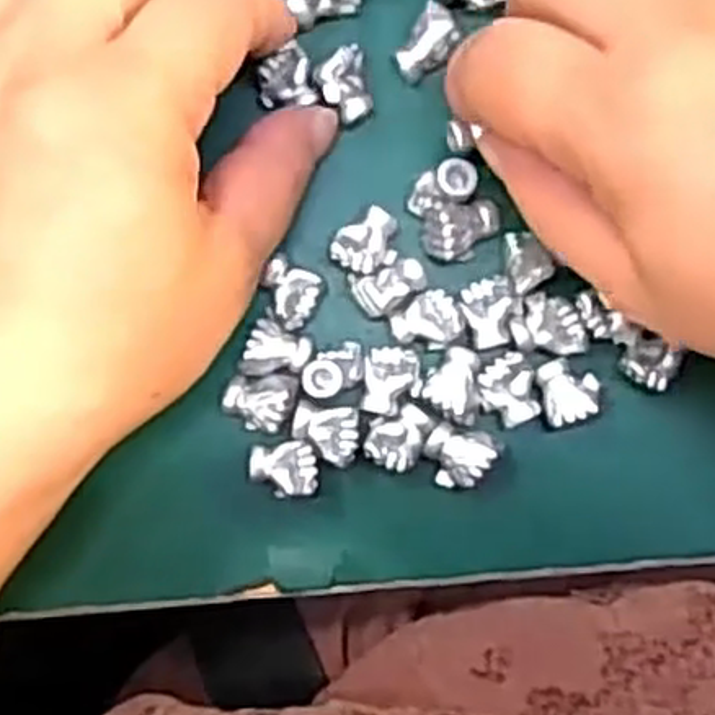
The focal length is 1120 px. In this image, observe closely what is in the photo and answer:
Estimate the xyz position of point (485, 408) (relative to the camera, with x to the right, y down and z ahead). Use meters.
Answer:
(0.031, 0.013, 0.276)

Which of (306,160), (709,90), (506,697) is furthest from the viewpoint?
(306,160)

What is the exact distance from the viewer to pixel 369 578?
0.279 meters

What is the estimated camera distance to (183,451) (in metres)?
0.279

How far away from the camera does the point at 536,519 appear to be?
0.281 m

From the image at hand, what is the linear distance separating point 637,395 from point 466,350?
0.146 ft

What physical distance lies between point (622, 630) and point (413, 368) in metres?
0.084

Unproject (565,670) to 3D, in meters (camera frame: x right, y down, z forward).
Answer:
(0.041, 0.061, 0.221)

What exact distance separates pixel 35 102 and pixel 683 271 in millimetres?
128

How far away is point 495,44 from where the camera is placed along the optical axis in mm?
231

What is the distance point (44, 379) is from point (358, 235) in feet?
0.295

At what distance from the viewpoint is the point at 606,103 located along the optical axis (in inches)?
8.05

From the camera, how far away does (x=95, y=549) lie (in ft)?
0.927

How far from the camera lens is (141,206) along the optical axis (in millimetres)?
216

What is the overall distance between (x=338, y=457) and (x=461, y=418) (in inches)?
1.24

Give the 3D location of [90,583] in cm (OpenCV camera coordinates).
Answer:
(-6.8, 5.7, 28.1)

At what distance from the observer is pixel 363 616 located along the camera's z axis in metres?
0.301

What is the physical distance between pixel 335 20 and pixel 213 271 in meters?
0.084

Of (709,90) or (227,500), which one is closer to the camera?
(709,90)

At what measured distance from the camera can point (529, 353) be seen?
27.4cm

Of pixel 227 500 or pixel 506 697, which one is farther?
pixel 227 500

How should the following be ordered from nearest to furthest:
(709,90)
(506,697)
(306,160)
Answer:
(709,90)
(506,697)
(306,160)
